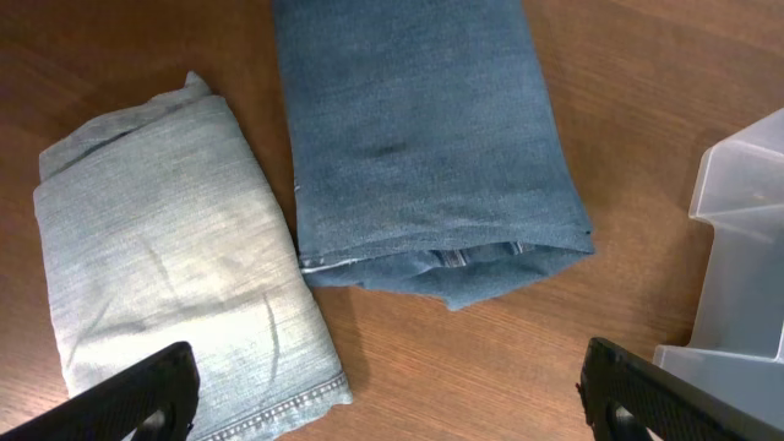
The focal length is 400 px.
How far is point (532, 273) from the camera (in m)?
0.29
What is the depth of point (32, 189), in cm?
31.4
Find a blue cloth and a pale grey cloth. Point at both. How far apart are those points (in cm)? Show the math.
Blue cloth: pixel (442, 213), depth ≈ 25.0 cm
Pale grey cloth: pixel (169, 259), depth ≈ 26.4 cm
Gap across the image ≈ 18.3 cm
Depth gap = 26.4 - 25.0 = 1.4 cm
Distance = √(gap across the image² + depth gap²) = √(18.3² + 1.4²) = 18.4 cm
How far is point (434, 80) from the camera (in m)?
0.27
